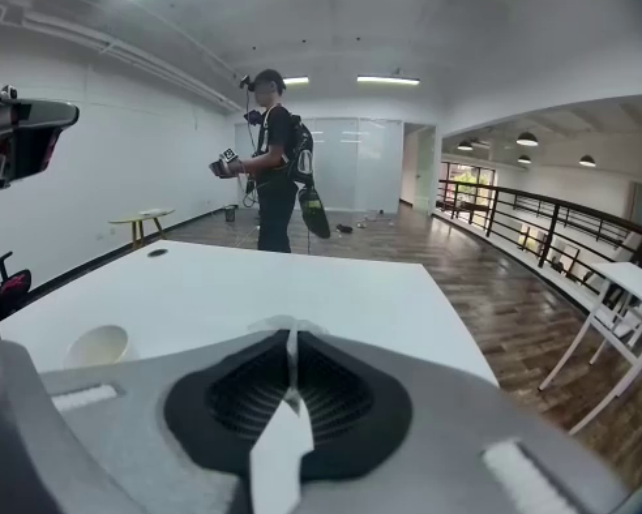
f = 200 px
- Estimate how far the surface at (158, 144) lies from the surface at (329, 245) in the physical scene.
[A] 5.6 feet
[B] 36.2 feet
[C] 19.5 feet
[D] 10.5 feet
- [D] 10.5 feet
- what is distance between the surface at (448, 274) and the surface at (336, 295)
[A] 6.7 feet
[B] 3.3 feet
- [A] 6.7 feet
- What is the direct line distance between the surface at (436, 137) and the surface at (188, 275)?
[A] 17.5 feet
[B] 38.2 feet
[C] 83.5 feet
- [A] 17.5 feet
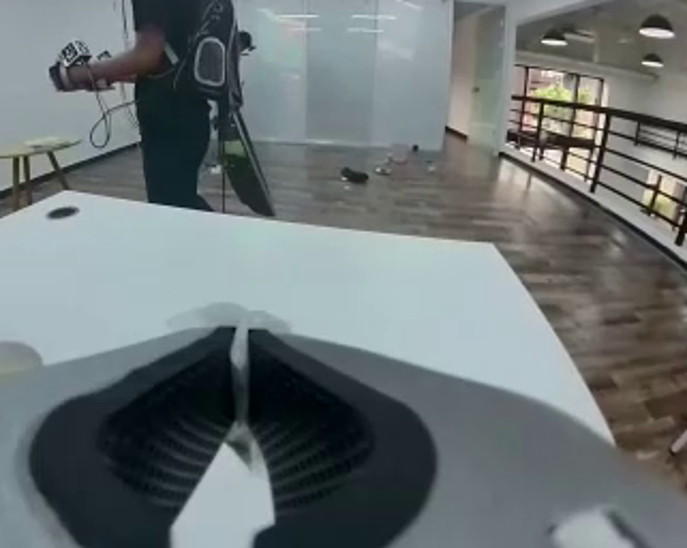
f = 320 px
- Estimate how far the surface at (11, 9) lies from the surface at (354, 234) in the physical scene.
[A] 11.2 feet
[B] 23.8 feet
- [A] 11.2 feet
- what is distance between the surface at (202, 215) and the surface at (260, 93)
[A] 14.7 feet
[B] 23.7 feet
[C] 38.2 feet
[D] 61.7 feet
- [A] 14.7 feet
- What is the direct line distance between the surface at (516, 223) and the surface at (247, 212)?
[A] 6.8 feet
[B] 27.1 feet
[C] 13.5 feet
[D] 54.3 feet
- [A] 6.8 feet
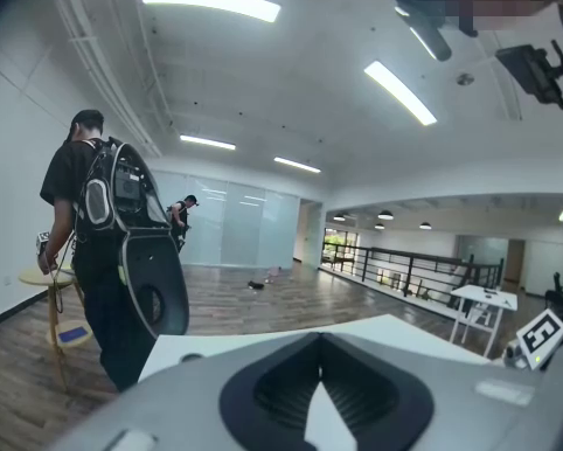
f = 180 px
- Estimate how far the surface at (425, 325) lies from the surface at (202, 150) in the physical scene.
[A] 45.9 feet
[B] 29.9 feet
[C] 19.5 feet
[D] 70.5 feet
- [C] 19.5 feet
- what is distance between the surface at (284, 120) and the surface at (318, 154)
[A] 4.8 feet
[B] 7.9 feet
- [A] 4.8 feet
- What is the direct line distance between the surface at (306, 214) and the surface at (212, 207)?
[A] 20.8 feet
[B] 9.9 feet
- [B] 9.9 feet
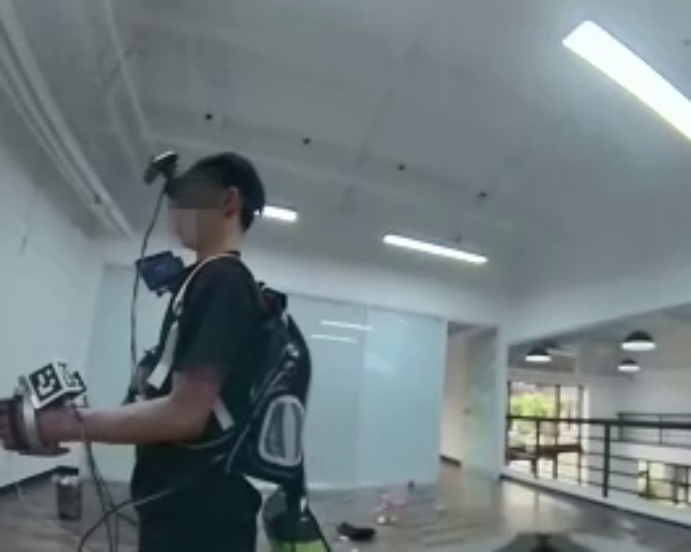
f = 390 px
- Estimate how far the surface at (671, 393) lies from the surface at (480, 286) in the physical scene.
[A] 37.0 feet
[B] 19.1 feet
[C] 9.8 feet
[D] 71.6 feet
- [C] 9.8 feet
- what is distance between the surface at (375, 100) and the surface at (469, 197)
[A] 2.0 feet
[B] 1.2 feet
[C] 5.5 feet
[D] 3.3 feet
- [C] 5.5 feet
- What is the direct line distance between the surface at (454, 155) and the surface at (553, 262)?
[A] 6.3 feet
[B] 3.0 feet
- [A] 6.3 feet
